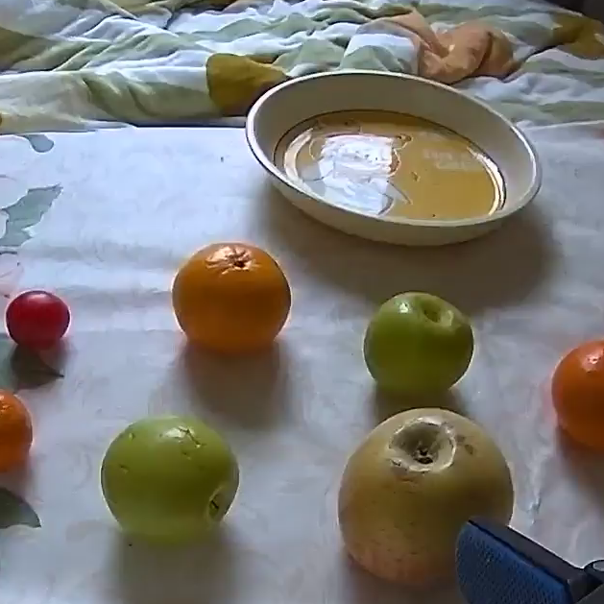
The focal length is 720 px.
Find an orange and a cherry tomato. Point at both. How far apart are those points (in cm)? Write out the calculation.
Orange: pixel (232, 287), depth ≈ 32.4 cm
Cherry tomato: pixel (35, 318), depth ≈ 34.1 cm
Difference in the image plane ≈ 9.7 cm
Depth difference = 34.1 − 32.4 = 1.7 cm
Straight-line distance = √(difference in the image plane² + depth difference²) = √(9.7² + 1.7²) = 9.8 cm
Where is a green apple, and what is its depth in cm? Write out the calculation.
Position in the image: (168, 473)
Edge pixels: (101, 479), (237, 479)
Size in the image = 237 − 101 = 136 px
True size ≈ 5.1 cm
Distance from the camera = focal length × true size ÷ size in the image = 720 × 5.1 ÷ 136 = 27.0 cm
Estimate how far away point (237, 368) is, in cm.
34.5
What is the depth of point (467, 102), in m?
0.472
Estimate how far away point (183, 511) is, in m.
0.257
